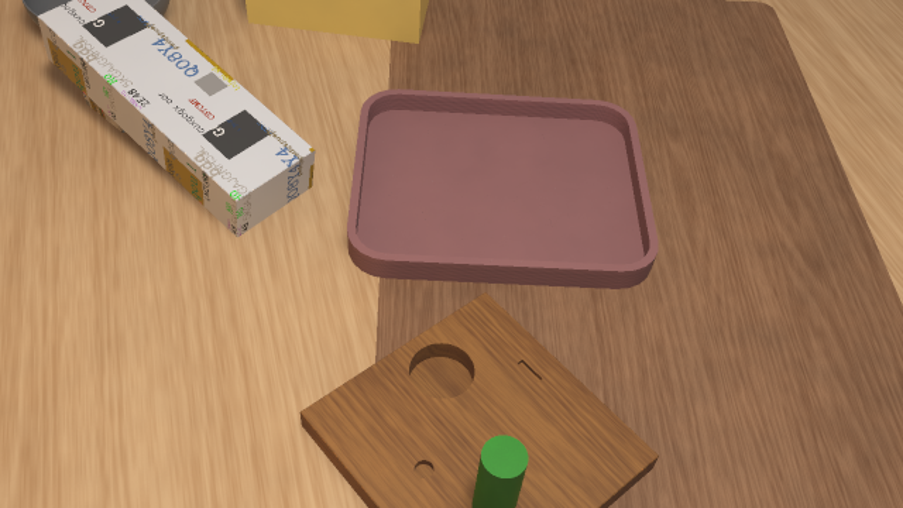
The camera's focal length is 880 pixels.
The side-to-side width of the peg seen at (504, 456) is 23 millimeters.
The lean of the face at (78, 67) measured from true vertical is 0°.
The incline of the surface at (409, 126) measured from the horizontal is 0°.
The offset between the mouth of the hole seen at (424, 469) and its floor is 5 millimeters.
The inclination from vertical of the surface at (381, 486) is 90°.
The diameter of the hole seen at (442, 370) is 38 millimeters.
